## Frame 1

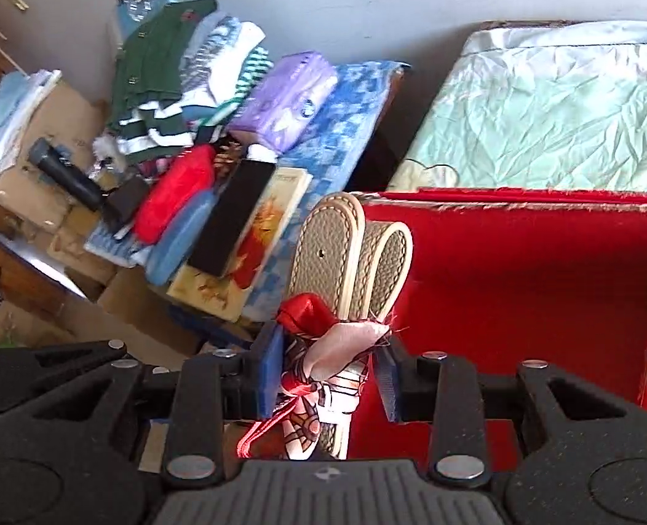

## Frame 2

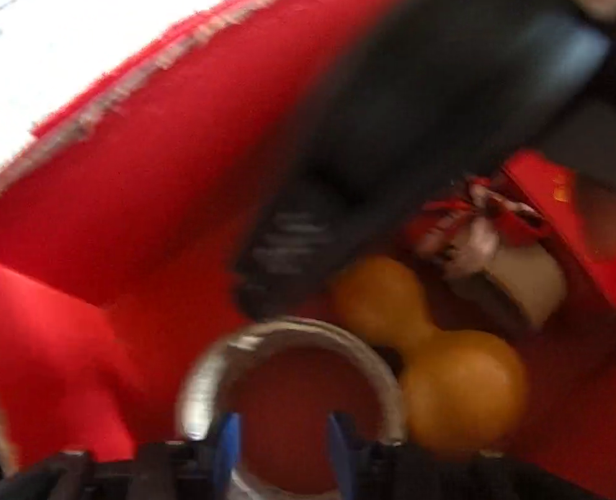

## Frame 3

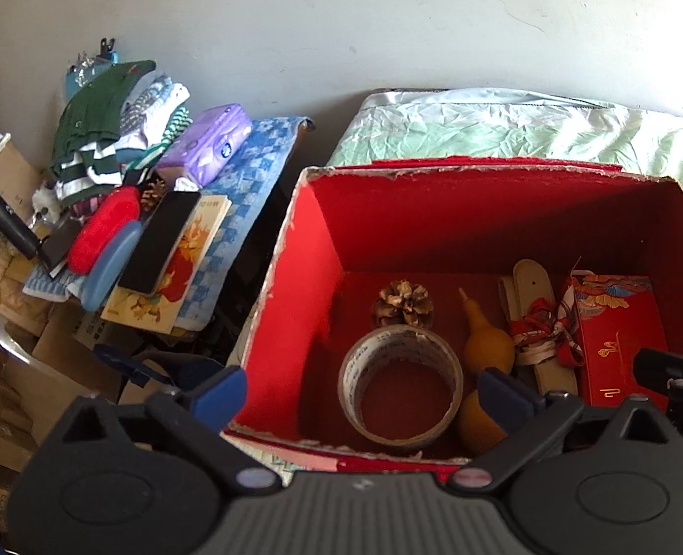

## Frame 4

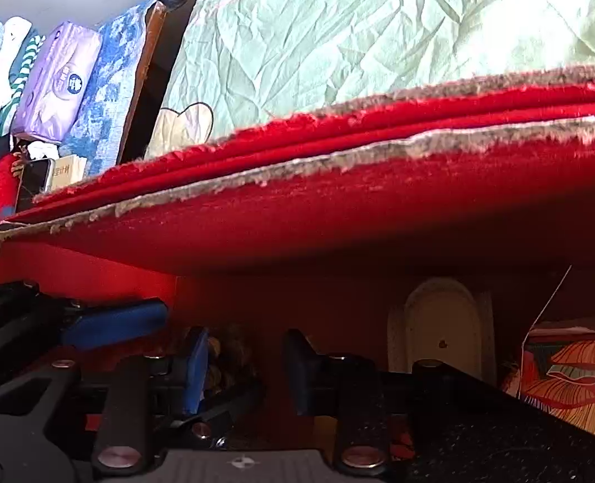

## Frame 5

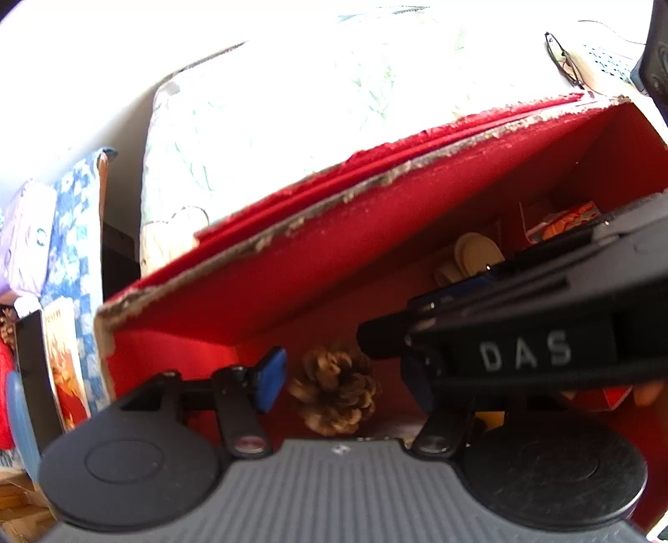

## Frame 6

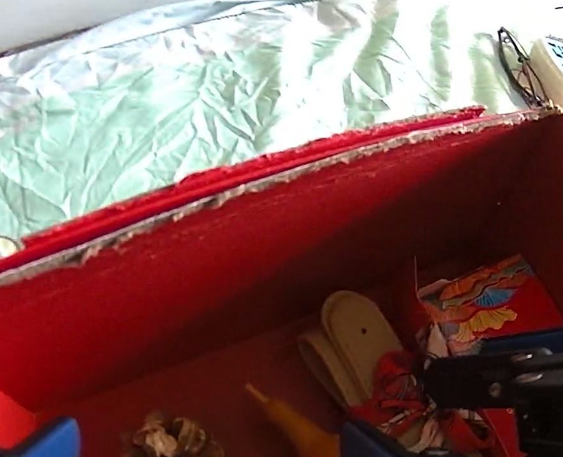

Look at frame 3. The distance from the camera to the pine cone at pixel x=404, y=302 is 285mm.
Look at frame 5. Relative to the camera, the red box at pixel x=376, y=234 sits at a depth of 135mm.
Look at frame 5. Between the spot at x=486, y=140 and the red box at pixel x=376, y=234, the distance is 62mm.
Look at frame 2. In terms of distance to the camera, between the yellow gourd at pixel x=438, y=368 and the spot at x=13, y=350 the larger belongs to the yellow gourd at pixel x=438, y=368.
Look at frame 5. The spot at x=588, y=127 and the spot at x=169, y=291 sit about 219mm from each other.
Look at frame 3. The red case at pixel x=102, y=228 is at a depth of 481mm.
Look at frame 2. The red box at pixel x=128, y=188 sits 185mm from the camera.
